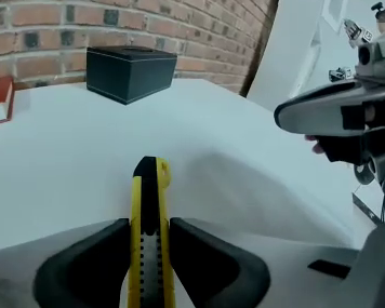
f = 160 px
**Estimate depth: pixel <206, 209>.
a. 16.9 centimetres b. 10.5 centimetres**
a

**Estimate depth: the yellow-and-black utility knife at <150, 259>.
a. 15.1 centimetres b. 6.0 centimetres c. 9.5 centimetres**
c

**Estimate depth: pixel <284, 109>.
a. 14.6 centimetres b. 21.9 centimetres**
a

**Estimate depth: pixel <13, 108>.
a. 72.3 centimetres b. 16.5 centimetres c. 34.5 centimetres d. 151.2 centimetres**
b

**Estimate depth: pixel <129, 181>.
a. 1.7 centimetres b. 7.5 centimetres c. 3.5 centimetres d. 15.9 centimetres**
d

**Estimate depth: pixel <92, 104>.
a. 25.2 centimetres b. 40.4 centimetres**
a

